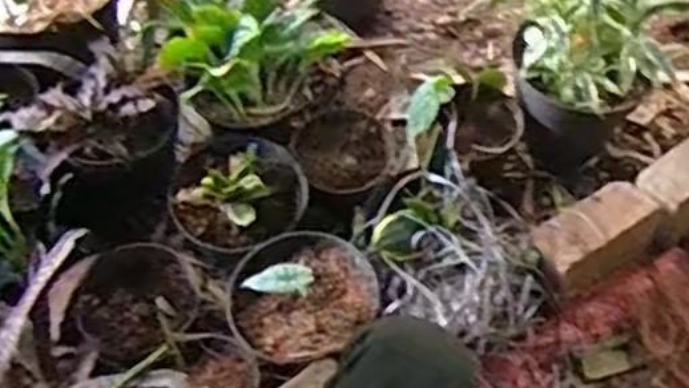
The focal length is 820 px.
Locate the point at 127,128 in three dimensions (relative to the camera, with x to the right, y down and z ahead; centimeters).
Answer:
(-29.6, -9.0, 115.4)

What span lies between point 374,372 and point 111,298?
0.605m

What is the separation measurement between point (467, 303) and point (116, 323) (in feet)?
1.453

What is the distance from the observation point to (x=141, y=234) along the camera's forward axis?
115.0 cm

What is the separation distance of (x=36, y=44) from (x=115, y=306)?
39.7cm

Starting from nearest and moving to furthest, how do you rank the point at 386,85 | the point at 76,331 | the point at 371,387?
the point at 371,387 → the point at 76,331 → the point at 386,85

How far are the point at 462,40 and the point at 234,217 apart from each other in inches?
22.75

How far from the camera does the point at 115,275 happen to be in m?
1.082

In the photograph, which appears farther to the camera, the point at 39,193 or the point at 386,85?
the point at 386,85

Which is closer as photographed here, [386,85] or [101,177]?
[101,177]

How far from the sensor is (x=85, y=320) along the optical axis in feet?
3.482

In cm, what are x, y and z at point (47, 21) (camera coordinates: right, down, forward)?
(-42.4, -24.7, 122.1)

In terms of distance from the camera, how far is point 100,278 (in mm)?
1077

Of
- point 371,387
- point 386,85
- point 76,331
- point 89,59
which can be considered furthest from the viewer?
point 386,85

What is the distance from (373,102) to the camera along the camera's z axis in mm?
1395

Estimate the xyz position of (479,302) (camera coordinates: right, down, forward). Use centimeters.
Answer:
(16.8, 13.5, 100.2)

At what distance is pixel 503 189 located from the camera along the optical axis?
1.257 meters

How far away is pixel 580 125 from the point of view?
129.9 cm

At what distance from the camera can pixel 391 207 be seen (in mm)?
1076

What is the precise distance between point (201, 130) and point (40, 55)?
11.17 inches

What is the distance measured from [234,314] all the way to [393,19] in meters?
0.694

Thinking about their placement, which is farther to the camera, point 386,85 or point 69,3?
point 386,85

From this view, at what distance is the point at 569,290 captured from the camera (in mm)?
1072
